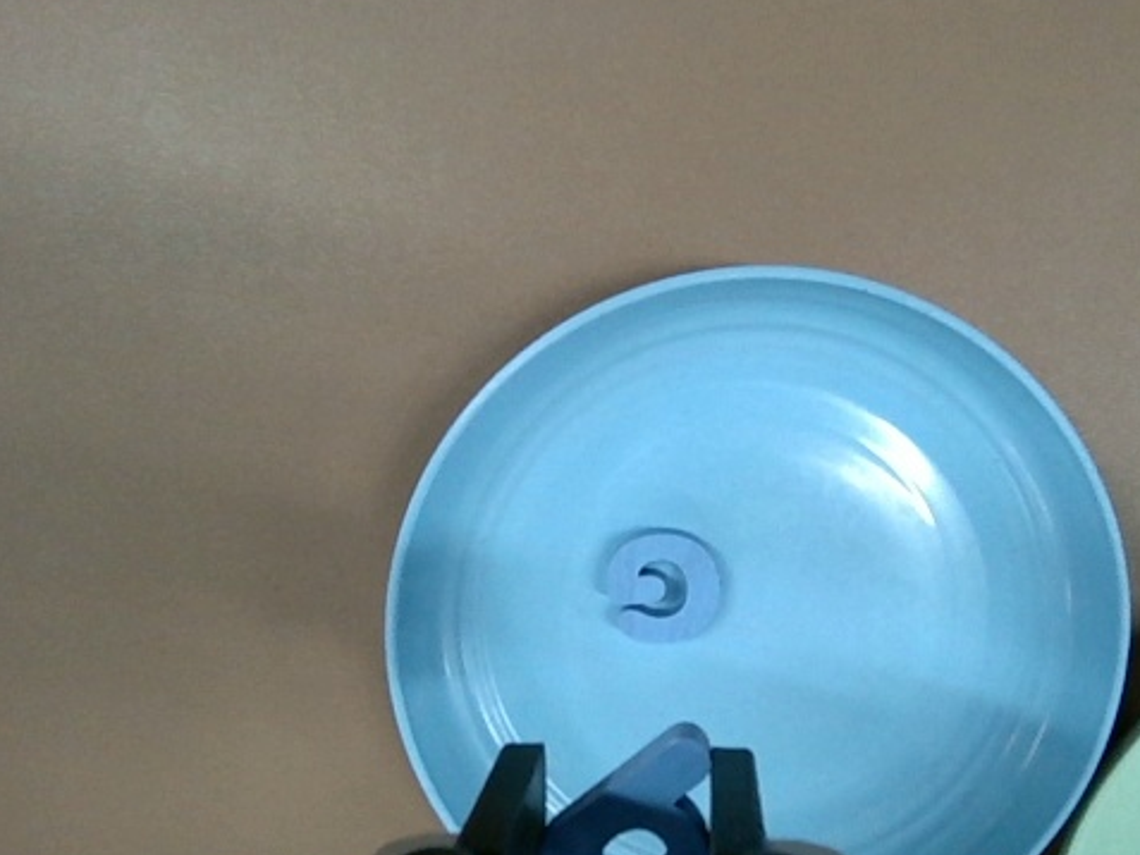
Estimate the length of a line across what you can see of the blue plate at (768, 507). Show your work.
Actual size ≈ 19.0 cm
Opposite edges: (408, 508), (1126, 634)
Size in the image = sqrt((1126 - 408)^2 + (634 - 508)^2) = 729 px
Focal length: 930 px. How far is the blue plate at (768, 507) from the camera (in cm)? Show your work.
Depth = focal length * actual size / size in the image = 930 * 19.0 / 729 = 24.2 cm
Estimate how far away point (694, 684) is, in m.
0.267
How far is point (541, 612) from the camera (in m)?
0.262
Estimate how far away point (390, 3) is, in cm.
24.4
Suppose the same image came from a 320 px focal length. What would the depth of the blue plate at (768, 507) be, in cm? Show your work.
Depth = focal length * actual size / size in the image = 320 * 19.0 / 729 = 8.3 cm
